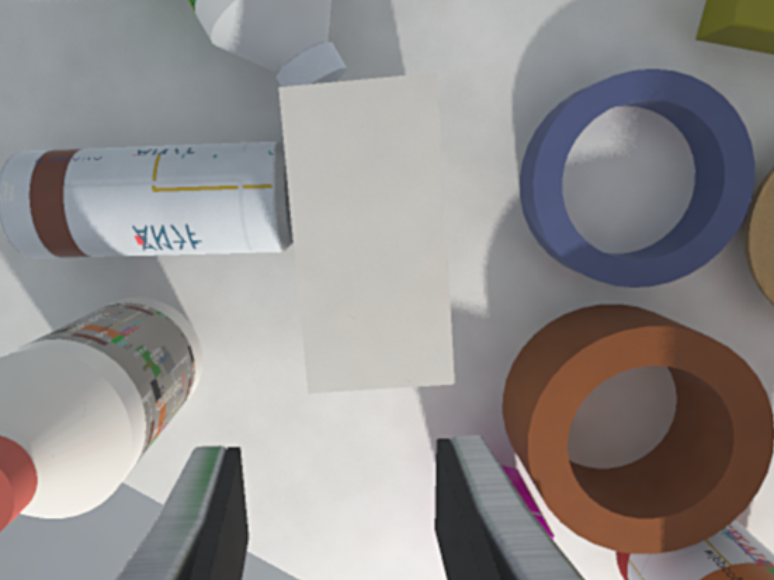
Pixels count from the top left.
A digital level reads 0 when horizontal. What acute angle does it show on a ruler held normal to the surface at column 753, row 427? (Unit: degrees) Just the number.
90
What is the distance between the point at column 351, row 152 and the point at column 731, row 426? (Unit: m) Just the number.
0.220
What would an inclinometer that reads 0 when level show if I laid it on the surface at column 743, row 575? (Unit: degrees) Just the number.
90
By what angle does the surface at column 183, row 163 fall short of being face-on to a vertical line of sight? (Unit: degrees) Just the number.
41
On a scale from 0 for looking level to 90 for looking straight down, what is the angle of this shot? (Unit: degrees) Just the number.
79
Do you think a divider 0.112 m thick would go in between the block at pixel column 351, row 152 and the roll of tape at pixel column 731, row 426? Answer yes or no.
no
